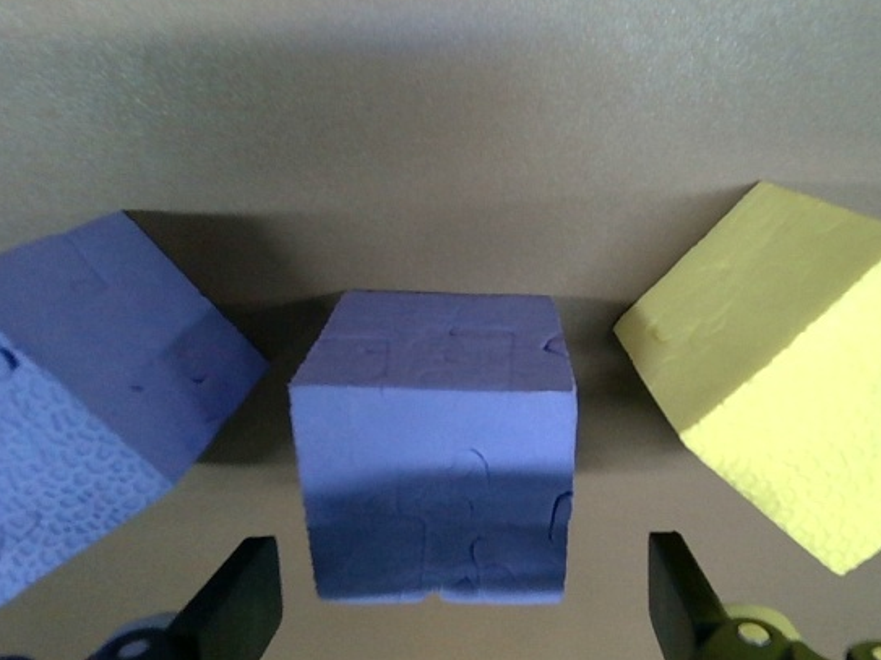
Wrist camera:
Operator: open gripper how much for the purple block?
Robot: Maybe 59 mm.
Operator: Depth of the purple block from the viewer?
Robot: Its depth is about 132 mm.
